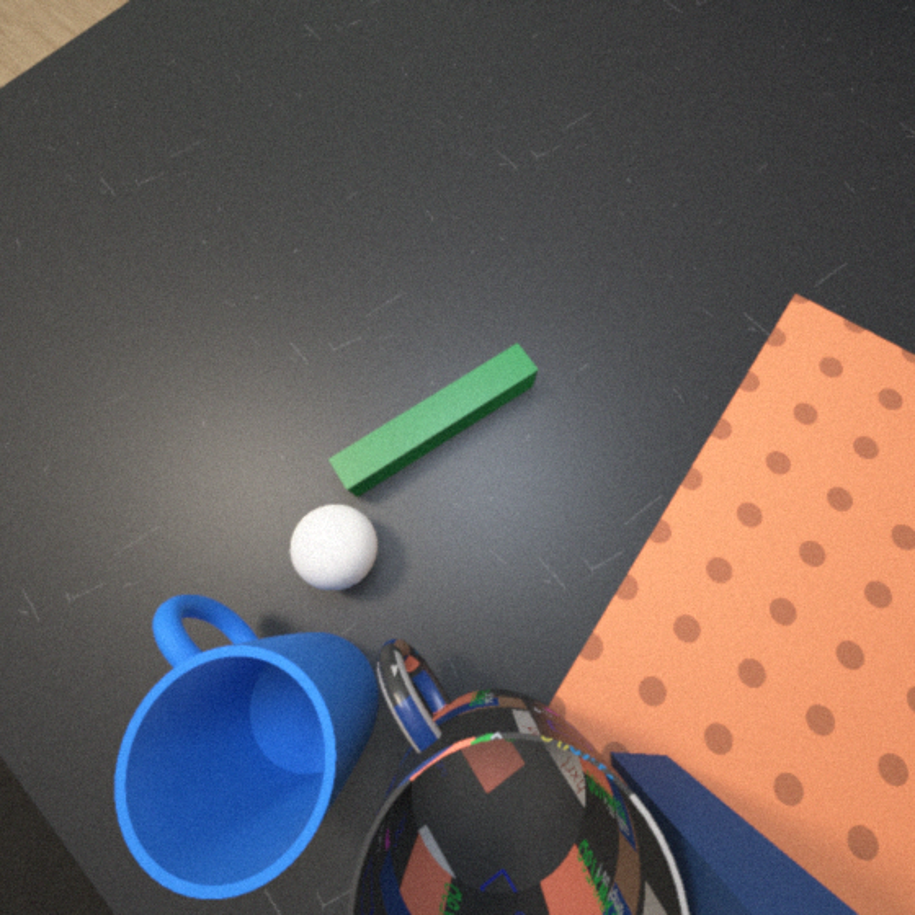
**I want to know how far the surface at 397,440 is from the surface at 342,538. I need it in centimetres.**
6.1

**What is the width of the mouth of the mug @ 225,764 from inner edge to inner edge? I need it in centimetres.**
6.6

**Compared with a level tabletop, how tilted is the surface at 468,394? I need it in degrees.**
0

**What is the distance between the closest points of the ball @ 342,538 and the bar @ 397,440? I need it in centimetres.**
0.8

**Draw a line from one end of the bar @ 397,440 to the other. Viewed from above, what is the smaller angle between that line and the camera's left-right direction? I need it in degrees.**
33

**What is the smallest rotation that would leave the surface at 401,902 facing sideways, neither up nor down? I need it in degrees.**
3

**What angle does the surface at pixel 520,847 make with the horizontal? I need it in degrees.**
0

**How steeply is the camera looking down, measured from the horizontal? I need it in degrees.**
74

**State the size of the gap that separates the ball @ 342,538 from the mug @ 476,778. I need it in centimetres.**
3.8

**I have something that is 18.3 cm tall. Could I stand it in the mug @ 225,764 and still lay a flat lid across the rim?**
Nope.

